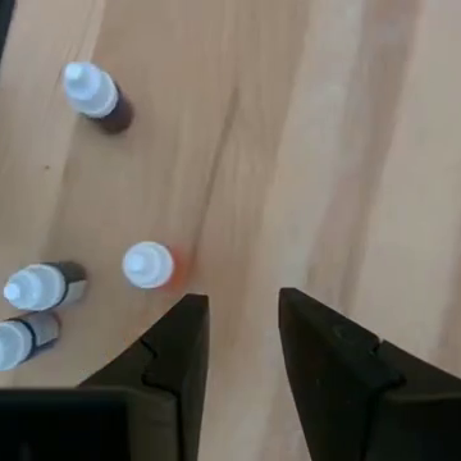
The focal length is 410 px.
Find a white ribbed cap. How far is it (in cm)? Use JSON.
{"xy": [90, 87], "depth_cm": 14.7}
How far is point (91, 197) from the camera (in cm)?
18.8
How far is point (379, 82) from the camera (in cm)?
17.9
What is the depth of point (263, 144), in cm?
18.2
